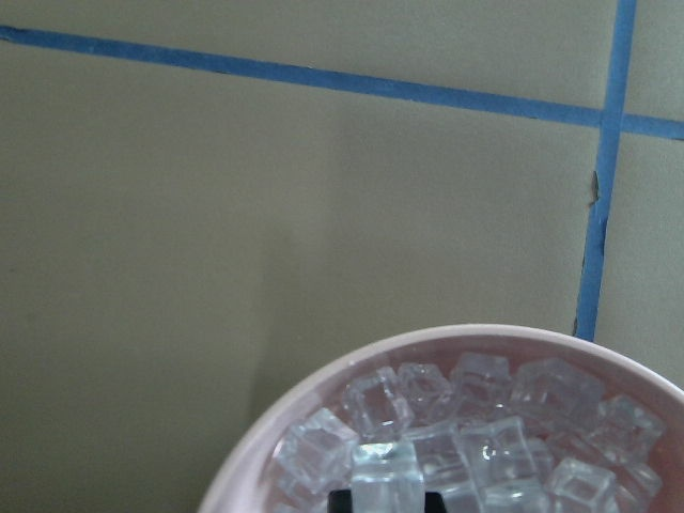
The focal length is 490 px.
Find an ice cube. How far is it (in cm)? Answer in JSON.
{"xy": [314, 449], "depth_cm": 19.6}
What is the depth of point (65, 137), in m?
0.280
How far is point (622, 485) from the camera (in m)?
0.191
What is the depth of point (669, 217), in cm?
25.6
